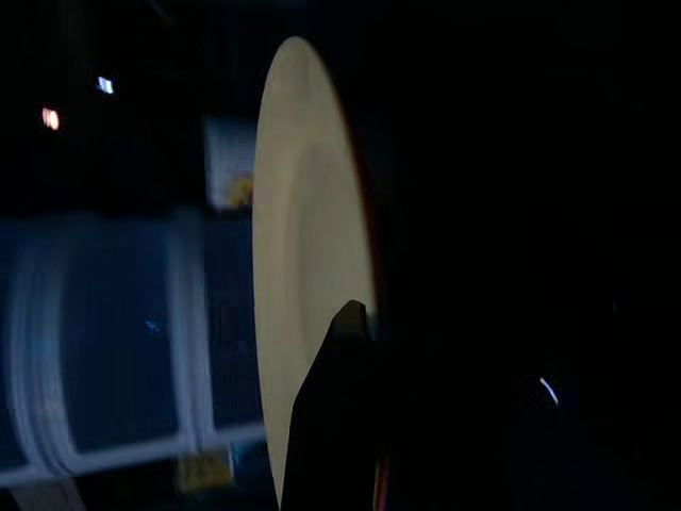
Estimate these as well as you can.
I'd like the distance from the camera to the plate at (303, 266). In centimetres, please. Tell me briefly. Measured from the camera, the plate at (303, 266) is 21.3 cm away.
So how far away from us is the surface at (33, 371) in this picture, in centimetres? Tell me briefly. Looking through the camera, the surface at (33, 371) is about 31.5 cm away.
In the actual world, the plate at (303, 266) is how far from the surface at (309, 238), in centimetres? Tell me briefly. The straight-line distance between the plate at (303, 266) and the surface at (309, 238) is 1.5 cm.
I'd like the distance from the camera to the surface at (173, 361). In centimetres, please. Tell me briefly. From the viewpoint of this photo, the surface at (173, 361) is 34.6 cm away.
How far is the surface at (309, 238) from me, looking through this camera, in centimetres? Tell me briefly. The surface at (309, 238) lies at roughly 20.6 cm from the camera.
How far into the scene is the surface at (271, 371), counting from the camera, in centimetres? Tell me briefly. The depth of the surface at (271, 371) is 25.6 cm.
how far away is the surface at (168, 324) from the camera in this shot
In centimetres, please. Tell me briefly. The depth of the surface at (168, 324) is 34.6 cm.
